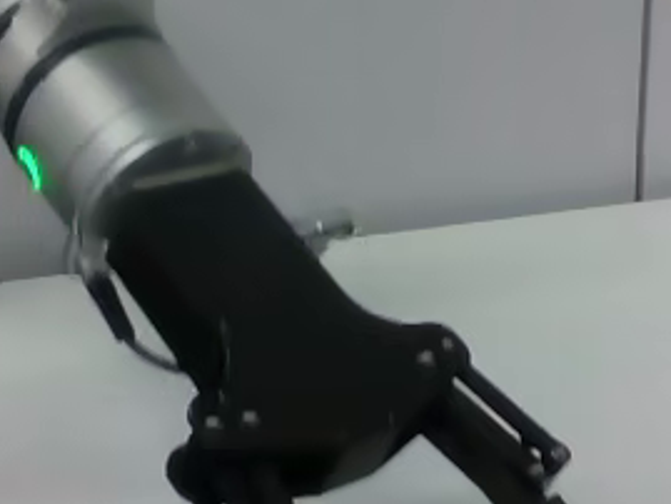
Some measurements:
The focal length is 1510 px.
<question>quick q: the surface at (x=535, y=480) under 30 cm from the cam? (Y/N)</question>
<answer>N</answer>
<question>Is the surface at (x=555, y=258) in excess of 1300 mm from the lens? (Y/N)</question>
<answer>N</answer>
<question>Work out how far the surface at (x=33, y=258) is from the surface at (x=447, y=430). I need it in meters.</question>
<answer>roughly 0.380 m</answer>
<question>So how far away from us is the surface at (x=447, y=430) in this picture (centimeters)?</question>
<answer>Looks like 42.1 cm.</answer>
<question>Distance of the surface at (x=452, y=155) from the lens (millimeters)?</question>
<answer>749 mm or so.</answer>
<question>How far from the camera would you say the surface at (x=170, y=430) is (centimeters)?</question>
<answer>It's about 60.7 cm away.</answer>
